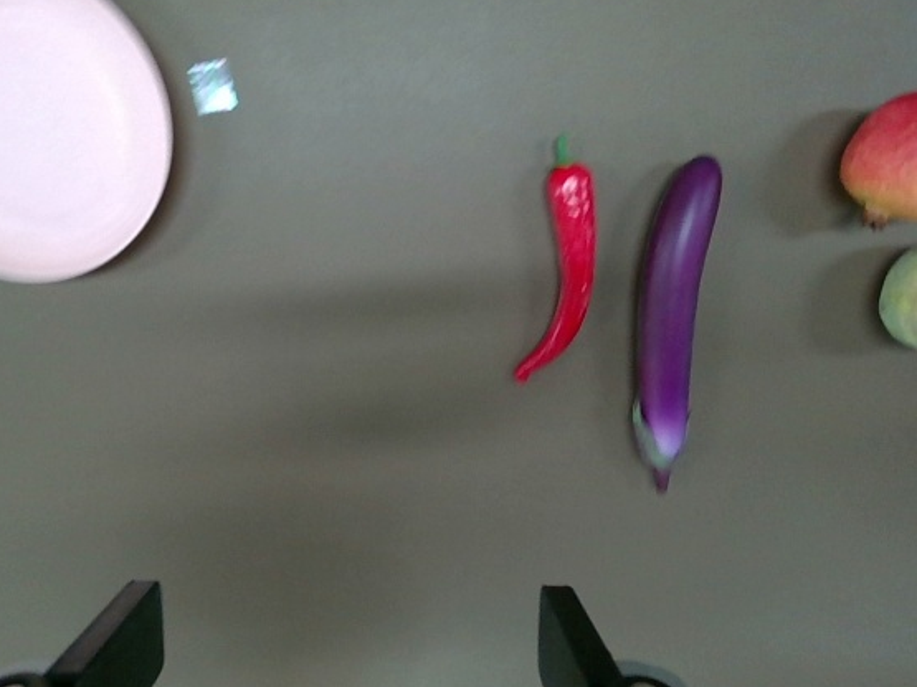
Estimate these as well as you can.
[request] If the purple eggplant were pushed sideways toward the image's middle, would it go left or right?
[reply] Left
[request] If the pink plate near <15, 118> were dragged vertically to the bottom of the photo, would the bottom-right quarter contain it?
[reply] No
